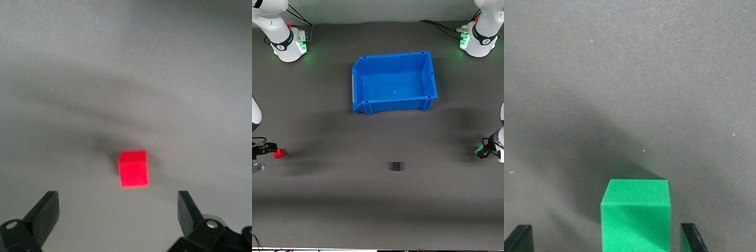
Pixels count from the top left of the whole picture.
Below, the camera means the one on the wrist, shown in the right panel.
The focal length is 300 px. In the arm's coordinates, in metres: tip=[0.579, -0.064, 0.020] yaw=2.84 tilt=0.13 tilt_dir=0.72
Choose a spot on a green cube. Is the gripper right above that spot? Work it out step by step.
Green cube: pixel (635, 223)
Going straight down, the gripper lands at: (607, 247)
Offset right in the image ≈ 0.017 m
Offset up in the image ≈ 0.021 m
Image right, in the arm's axes = (cos(yaw), sin(yaw)) = (cos(2.84), sin(2.84)) = (-0.955, 0.297)
Image up, in the arm's axes = (-sin(yaw), cos(yaw)) = (-0.297, -0.955)
Move = offset right × image right + offset up × image up = 0.017 × (-0.955, 0.297) + 0.021 × (-0.297, -0.955) = (-0.022, -0.015) m
Target = tip + move = (0.579, -0.064) + (-0.022, -0.015) = (0.557, -0.079) m
Distance to move = √((-0.022)² + (-0.015)²) = 0.027 m
Lined up (within 0.02 m)? 0.027 ≥ 0.02, so no
